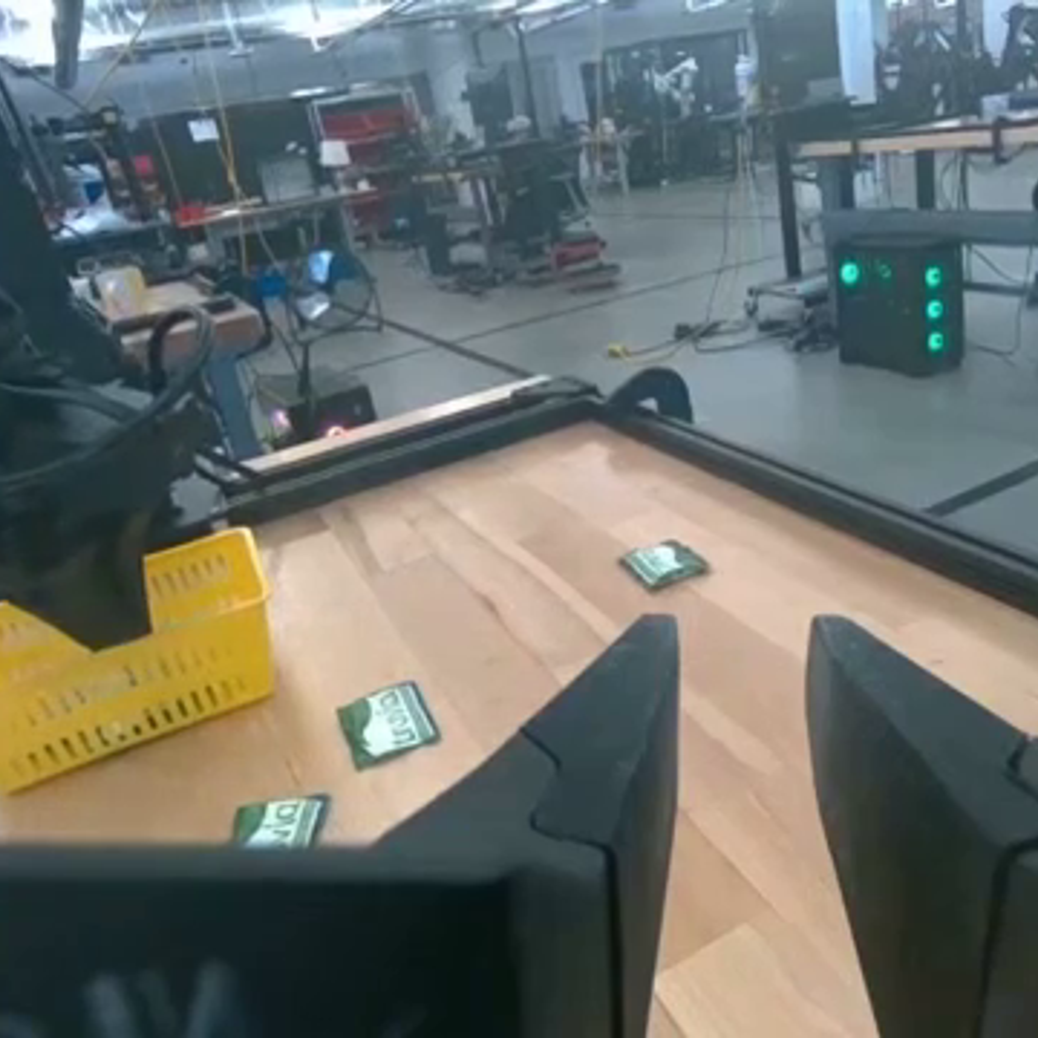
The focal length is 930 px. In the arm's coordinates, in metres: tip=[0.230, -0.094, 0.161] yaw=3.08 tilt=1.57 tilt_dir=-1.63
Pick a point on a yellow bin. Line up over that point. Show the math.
Yellow bin: at (36, 704)
Spot straight below the gripper: below the image
Error right in the image ≈ -0.315 m
Error up in the image ≈ 0.264 m
Image right, in the arm's axes = (cos(yaw), sin(yaw)) = (cos(3.08), sin(3.08)) = (-0.998, 0.062)
Image up, in the arm's axes = (-sin(yaw), cos(yaw)) = (-0.062, -0.998)
Move = error right × image right + error up × image up = -0.315 × (-0.998, 0.062) + 0.264 × (-0.062, -0.998) = (0.298, -0.283) m
Goal = tip + move = (0.230, -0.094) + (0.298, -0.283) = (0.528, -0.377) m
Length of the move = √(0.298² + (-0.283)²) = 0.411 m
Lined up to begin with (within 0.02 m)? 0.411 ≥ 0.02, so no
